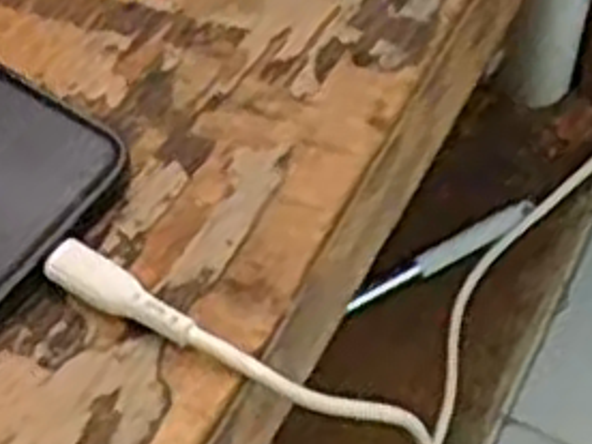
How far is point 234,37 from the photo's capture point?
35.5cm

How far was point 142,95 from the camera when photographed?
34.3 cm

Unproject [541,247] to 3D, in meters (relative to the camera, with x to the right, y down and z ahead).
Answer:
(0.191, 0.020, 1.040)

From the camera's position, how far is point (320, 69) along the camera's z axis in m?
0.347

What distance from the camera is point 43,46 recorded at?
1.160 feet

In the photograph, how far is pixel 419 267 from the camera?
1031 millimetres

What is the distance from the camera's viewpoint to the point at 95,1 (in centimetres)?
36.5

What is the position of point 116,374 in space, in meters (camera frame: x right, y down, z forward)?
(-0.041, 0.035, 0.296)

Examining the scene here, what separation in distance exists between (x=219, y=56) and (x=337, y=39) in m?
0.032

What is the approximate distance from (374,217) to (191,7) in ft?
0.256

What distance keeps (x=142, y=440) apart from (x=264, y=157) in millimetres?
83

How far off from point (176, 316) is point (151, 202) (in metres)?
0.039

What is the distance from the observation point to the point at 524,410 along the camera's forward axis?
1098 mm

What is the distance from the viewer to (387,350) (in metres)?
1.036

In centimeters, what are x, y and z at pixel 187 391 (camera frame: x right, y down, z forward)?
(-2.5, 3.9, 29.4)

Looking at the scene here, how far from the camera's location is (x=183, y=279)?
0.311 meters
